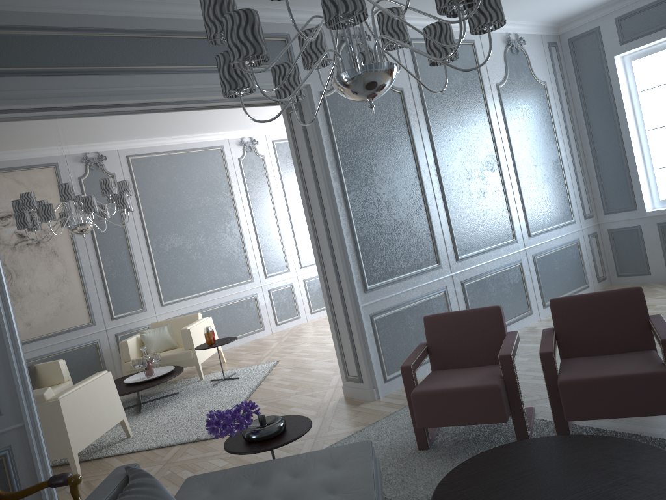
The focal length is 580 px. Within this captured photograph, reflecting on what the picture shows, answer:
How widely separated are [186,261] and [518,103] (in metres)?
4.23

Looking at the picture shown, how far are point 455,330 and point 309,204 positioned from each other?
1.45m

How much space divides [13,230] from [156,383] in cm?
245

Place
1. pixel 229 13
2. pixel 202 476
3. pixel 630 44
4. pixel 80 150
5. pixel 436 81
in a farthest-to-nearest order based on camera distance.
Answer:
1. pixel 80 150
2. pixel 630 44
3. pixel 436 81
4. pixel 202 476
5. pixel 229 13

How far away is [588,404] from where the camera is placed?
2.53 m

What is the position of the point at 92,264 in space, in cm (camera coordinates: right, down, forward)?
(-270, 28, 647)

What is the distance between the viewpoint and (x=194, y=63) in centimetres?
347

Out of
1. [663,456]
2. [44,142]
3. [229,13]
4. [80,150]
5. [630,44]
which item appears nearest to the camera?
[229,13]

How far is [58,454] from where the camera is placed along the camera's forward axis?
147 inches

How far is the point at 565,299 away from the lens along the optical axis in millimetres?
3015

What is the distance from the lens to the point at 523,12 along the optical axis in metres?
5.20

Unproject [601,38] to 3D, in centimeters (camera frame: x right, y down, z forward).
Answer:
(264, -198, 566)

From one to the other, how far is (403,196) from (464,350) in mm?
1516

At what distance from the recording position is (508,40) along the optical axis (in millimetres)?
5362

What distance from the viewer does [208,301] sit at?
7245 mm

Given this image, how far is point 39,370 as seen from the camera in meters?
5.57

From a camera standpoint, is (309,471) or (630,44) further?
(630,44)

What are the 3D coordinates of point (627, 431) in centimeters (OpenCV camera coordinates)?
(140, 91, 274)

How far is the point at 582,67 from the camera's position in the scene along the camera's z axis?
231 inches

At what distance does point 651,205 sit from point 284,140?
4687mm

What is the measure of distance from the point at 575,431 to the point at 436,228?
205 centimetres

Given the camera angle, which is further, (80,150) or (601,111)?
(80,150)

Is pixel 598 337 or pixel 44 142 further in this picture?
pixel 44 142
